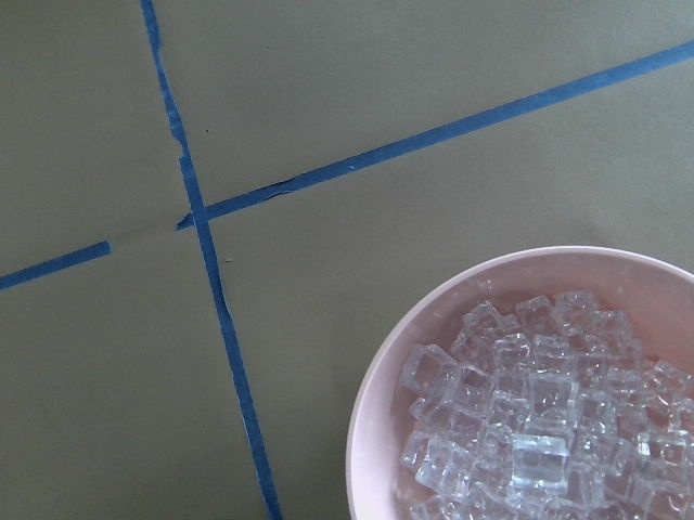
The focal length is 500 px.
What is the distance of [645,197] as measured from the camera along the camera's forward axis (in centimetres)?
31.5

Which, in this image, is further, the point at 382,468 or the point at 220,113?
the point at 220,113

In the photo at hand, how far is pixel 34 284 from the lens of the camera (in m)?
0.376

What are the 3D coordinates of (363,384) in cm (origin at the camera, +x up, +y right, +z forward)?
(-5.9, 0.7, 23.6)

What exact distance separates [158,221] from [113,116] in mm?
90

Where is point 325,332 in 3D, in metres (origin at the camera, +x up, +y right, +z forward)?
(-0.050, -0.015, 0.340)

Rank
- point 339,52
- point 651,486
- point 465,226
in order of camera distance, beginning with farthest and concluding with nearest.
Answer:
1. point 339,52
2. point 465,226
3. point 651,486

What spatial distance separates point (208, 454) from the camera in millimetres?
346

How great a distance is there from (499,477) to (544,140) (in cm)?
20.9

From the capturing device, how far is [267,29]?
0.363 m

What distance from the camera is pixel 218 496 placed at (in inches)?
13.47

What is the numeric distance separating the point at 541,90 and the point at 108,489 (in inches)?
15.96

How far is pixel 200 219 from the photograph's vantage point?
0.360m

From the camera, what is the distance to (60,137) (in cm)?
38.2

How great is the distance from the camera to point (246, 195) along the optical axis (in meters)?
0.356

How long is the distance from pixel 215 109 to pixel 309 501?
28.0cm

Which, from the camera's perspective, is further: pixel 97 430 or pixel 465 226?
pixel 97 430

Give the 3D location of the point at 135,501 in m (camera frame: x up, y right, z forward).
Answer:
(-0.171, -0.150, 0.351)

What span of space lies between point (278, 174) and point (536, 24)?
0.201 metres

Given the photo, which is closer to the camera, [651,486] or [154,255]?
[651,486]

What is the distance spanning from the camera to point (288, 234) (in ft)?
1.145

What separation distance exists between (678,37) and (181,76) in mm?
339

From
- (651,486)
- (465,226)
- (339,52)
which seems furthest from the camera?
(339,52)
